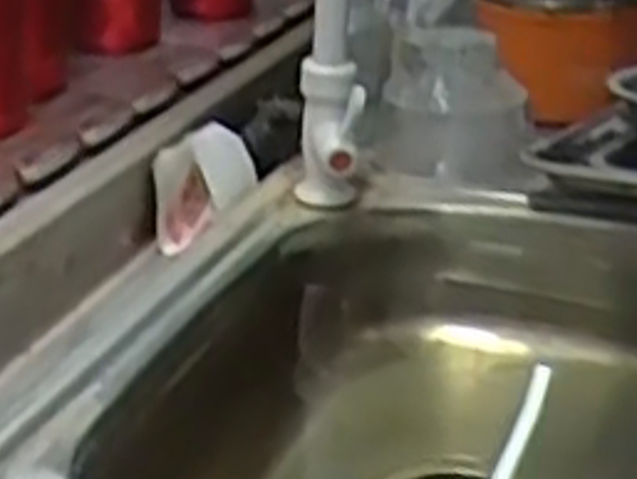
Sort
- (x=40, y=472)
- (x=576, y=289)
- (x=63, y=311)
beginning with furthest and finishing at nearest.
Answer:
(x=576, y=289), (x=63, y=311), (x=40, y=472)

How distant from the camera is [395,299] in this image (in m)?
0.948

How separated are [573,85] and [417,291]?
194mm

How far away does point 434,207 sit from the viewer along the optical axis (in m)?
0.908

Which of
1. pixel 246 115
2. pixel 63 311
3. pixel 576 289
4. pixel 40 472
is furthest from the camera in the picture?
pixel 246 115

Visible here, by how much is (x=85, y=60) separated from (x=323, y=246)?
0.314 meters

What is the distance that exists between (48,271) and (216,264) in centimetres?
9.2

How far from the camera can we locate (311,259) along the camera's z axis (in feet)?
2.917

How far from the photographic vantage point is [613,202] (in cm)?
86.3

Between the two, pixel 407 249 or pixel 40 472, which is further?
pixel 407 249

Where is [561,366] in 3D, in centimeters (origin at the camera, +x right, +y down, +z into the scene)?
(14.2, 7.4, 82.6)

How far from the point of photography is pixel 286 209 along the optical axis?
0.898 meters

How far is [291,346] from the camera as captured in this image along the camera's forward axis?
91.4 centimetres

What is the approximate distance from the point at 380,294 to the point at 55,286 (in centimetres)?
22.5

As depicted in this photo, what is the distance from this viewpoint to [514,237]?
90.7cm

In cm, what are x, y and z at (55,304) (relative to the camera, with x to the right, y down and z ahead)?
(-14.5, 3.6, 81.6)

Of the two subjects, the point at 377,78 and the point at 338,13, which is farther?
the point at 377,78

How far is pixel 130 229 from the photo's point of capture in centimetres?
88.8

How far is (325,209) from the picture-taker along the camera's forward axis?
902mm

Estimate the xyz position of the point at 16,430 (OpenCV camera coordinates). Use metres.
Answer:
(-0.131, 0.083, 0.645)

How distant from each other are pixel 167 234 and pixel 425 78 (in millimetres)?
193

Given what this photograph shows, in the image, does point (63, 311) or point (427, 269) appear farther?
point (427, 269)

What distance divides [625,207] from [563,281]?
7.4 cm
